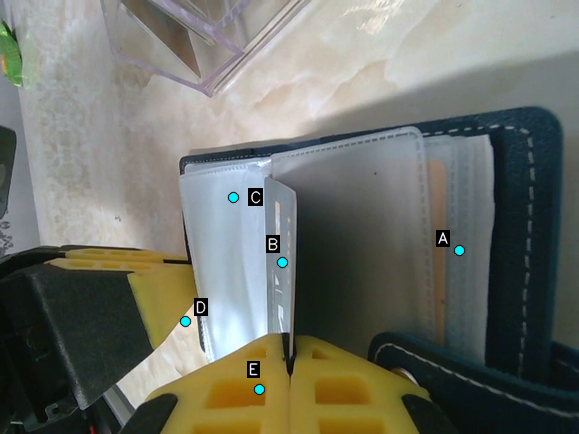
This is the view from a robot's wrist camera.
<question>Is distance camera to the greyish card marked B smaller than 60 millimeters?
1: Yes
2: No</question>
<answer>2</answer>
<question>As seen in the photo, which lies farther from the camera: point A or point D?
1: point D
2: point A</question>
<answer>1</answer>
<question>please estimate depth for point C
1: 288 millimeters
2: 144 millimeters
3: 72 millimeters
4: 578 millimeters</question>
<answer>2</answer>
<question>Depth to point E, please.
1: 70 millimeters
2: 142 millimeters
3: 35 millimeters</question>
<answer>1</answer>
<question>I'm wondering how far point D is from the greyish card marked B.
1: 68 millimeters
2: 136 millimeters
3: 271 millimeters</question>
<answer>2</answer>
